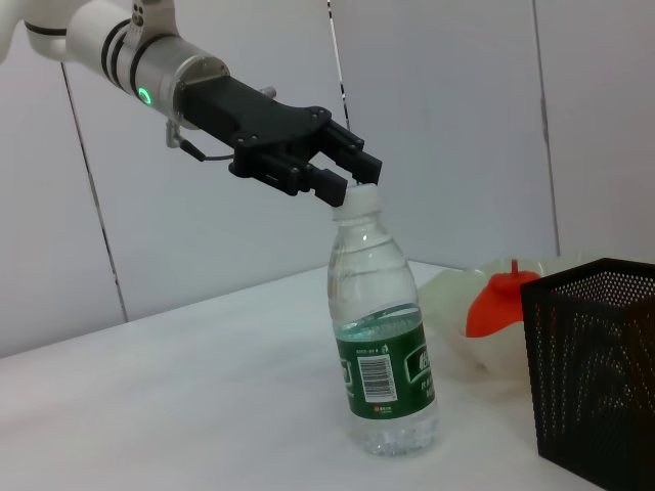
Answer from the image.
(1) At what distance from the camera does pixel 419,15 appear? Round it.
Solution: 80 centimeters
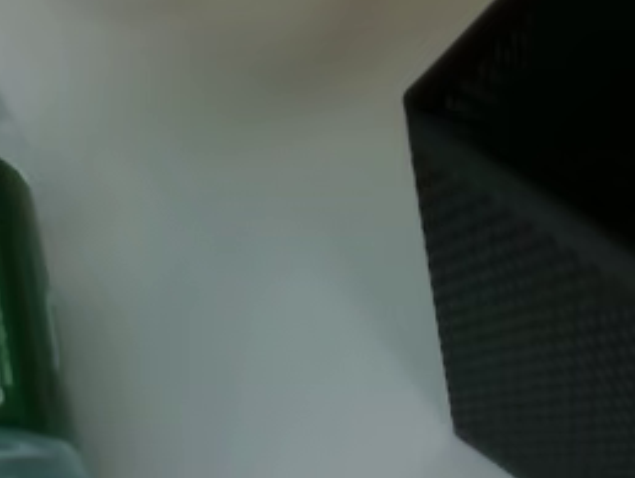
(2) At what distance from the camera does pixel 434,23 appear? Round it.
Solution: 31 centimeters
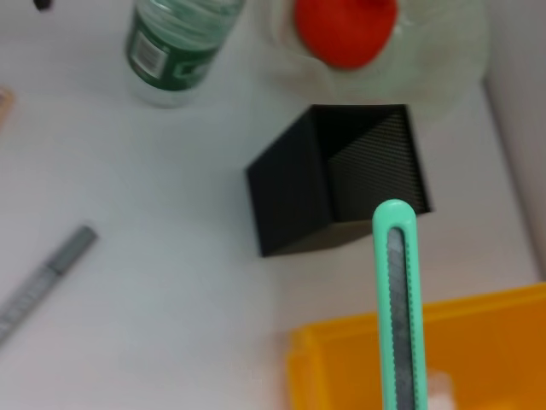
(3) At what distance from the camera does pixel 133,383 appear? Round it.
Solution: 32 centimeters
